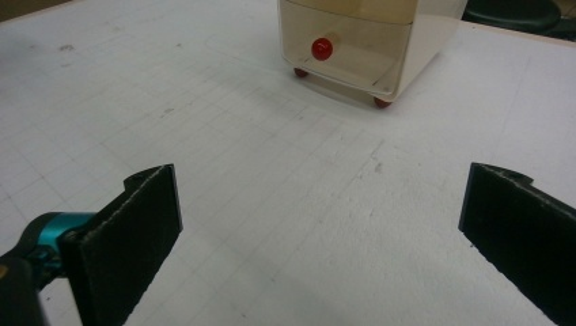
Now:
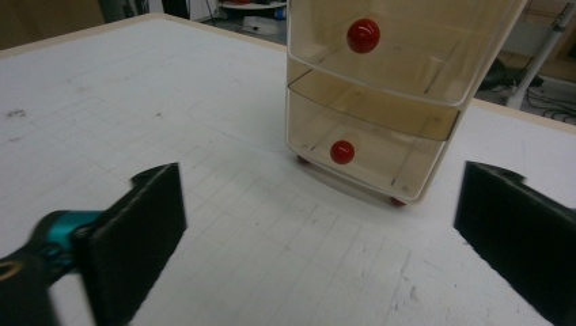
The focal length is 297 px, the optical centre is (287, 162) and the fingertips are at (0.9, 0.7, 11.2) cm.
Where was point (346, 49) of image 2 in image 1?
out of view
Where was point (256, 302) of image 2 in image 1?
[242, 168]
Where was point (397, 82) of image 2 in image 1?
out of view
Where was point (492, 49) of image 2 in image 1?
out of view
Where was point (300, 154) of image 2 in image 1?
[296, 65]
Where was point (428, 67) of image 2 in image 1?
out of view
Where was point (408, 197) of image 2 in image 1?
[384, 92]
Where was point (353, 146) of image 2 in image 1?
[332, 43]
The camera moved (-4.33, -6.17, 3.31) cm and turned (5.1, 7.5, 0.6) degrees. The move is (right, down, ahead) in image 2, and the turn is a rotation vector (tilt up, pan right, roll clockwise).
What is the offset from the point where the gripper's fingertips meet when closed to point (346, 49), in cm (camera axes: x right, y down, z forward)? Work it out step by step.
Same point in image 1: out of view, so can't triangulate
Depth by eye ≈ 18.6 cm
Right of the camera = (x - centre x) · depth / focal length = (346 - 287) · 18.6 / 297 = 3.7 cm
Down from the camera = (y - centre y) · depth / focal length = (49 - 162) · 18.6 / 297 = -7.1 cm
From the fingertips = (right, down, depth) - fingertips = (3.7, -7.1, 18.6) - (0.9, 0.7, 11.2) = (2.8, -7.8, 7.4) cm
Is that point where the fingertips would close? no
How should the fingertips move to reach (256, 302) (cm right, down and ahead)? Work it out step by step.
Same point in image 1: (242, 168)
Lens distortion: small
Corrected for the turn = (242, 168) rotated by (-5.1, -7.5, -0.6) degrees = (201, 196)
Parallax in y = 196 - 302 = -106 px
Pixels from centre = 196 - 162 = 34 px
Depth = (focal length · move down - pixels from centre · move ahead) / parallax = (297 · (-6.17) - 34 · 3.31) / (-106) = (-1832.49 - 112.54) / (-106) = -1945.03 / (-106) = 18.3 cm
Right of the camera = (x - centre x) · depth / focal length = (256 - 287) · 18.3 / 297 = -1.9 cm
Down from the camera = (y - centre y) · depth / focal length = (302 - 162) · 18.3 / 297 = 8.6 cm
From the fingertips = (right, down, depth) - fingertips = (-1.9, 8.6, 18.3) - (0.9, 0.7, 11.2) = (-2.8, 7.9, 7.1) cm
Is that point where the fingertips would close? no
